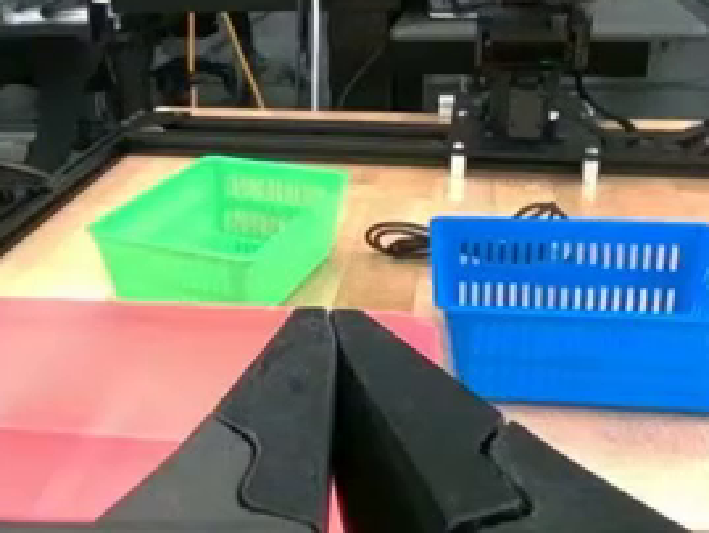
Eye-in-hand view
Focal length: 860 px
Question: 59 centimetres — is the spot at (122, 410) closer than that to the camera? Yes or no?
Answer: yes

Question: For the log: distance between the spot at (3, 428) and the spot at (193, 370)?
Answer: 10.0 centimetres

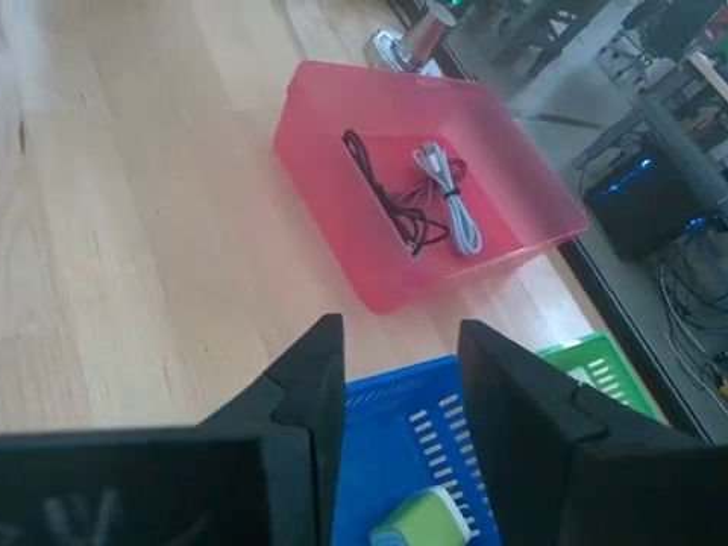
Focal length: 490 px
Question: 200 centimetres — is the spot at (543, 59) closer than that to the camera? Yes or no?
Answer: no

Question: For the log: distance between the spot at (543, 59) and the spot at (510, 191)?
Answer: 382.7 centimetres

